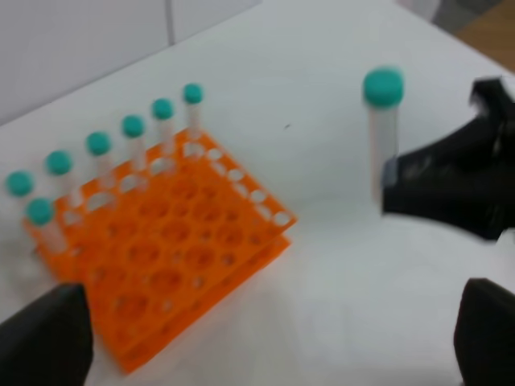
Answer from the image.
Operator: Pixel 450,334 and pixel 103,85: how much farther off is the second one? No need to be exact.
Robot: Around 21 cm
Operator: Compare the depth of pixel 59,39 and pixel 215,44; which is closer to the camera?
Robot: Pixel 59,39
Operator: Can you tell how far pixel 213,108 is from the camera? No need to be exact.
Robot: Around 64 cm
Operator: Which is closer to the camera if you compare pixel 498,210 and pixel 458,242?
Robot: Pixel 498,210
